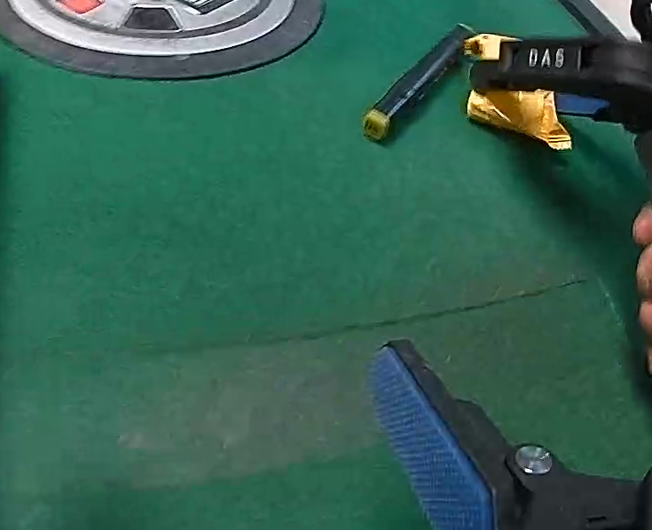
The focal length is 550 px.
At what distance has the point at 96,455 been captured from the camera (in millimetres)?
157

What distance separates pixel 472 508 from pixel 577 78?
0.197m

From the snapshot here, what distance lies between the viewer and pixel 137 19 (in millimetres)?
277

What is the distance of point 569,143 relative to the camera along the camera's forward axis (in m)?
0.307

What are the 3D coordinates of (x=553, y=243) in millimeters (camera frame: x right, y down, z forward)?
(122, -8, 272)

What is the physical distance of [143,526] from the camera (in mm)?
150

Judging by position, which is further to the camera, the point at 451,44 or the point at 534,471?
the point at 451,44

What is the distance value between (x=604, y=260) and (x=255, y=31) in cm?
24.0

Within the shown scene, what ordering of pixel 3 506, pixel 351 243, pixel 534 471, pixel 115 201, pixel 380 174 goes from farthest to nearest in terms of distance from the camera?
1. pixel 380 174
2. pixel 351 243
3. pixel 115 201
4. pixel 3 506
5. pixel 534 471

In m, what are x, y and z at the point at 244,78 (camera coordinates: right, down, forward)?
(-0.041, -0.097, 0.273)

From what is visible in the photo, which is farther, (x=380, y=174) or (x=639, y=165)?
(x=639, y=165)

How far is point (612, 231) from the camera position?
294 mm

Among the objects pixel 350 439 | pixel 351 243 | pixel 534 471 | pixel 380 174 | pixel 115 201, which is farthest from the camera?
pixel 380 174

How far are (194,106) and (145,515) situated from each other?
18.7cm

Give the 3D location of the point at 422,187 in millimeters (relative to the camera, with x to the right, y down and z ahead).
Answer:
(48, -36, 265)

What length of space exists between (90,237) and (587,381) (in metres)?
0.228

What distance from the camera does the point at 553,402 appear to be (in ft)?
0.720

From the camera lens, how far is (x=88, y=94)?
23.7 centimetres

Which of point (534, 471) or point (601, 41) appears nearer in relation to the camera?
point (534, 471)

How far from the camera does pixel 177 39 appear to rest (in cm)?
27.5

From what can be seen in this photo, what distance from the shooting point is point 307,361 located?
19.8cm

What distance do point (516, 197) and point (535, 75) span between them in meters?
0.070

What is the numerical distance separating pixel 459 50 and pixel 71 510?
32.7 cm
